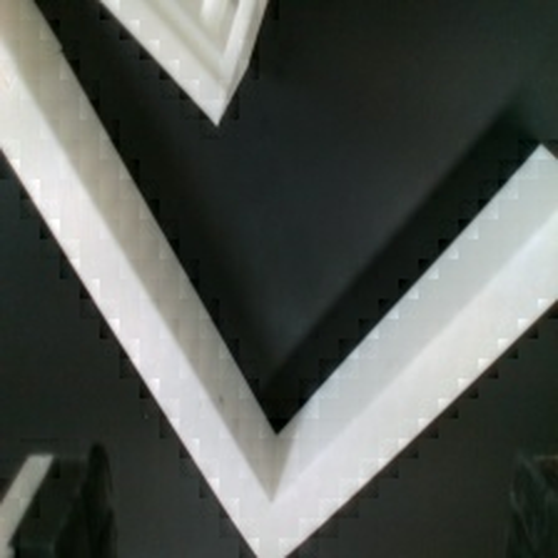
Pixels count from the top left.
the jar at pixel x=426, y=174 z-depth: jar not found
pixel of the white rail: x=225, y=384
